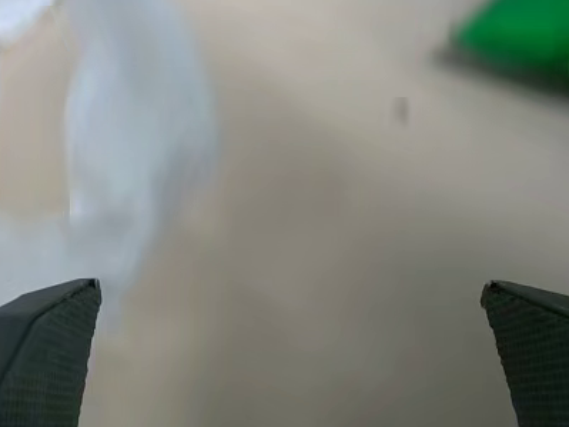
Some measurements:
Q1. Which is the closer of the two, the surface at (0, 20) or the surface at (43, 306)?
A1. The surface at (43, 306)

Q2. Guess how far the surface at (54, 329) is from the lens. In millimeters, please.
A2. 75 mm

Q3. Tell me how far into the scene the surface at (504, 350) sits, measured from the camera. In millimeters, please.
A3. 98 mm

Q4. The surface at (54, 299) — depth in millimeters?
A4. 77 mm

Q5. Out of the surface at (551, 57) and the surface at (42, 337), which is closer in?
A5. The surface at (42, 337)

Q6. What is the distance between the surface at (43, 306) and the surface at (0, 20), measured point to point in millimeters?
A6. 230 mm

